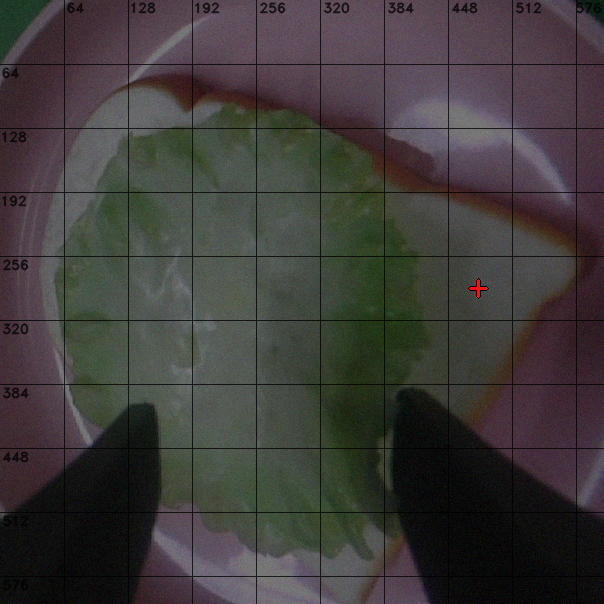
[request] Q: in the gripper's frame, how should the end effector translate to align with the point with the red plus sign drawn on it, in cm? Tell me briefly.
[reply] Translate 5.0 cm to the right and 1.9 cm up.
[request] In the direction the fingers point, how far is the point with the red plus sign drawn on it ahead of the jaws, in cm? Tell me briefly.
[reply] 3.2 cm along the approach axis.
